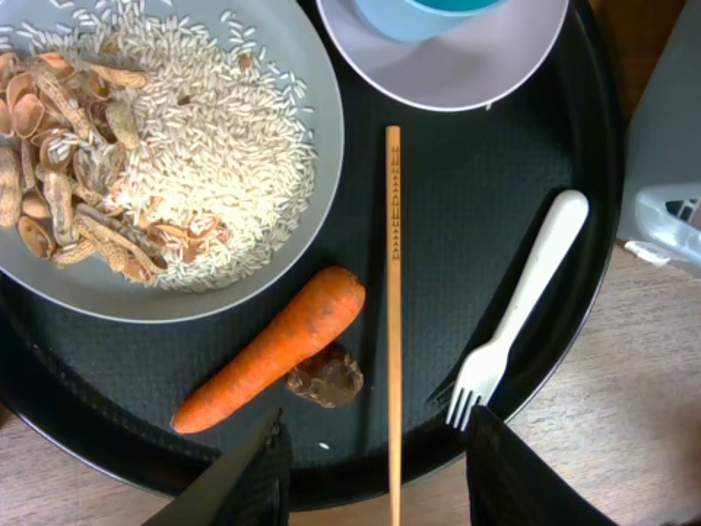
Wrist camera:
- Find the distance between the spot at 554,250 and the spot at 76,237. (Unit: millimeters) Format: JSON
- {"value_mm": 261}
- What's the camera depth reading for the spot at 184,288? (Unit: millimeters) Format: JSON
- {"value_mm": 258}
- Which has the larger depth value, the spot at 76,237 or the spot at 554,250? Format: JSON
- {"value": "spot at 554,250"}
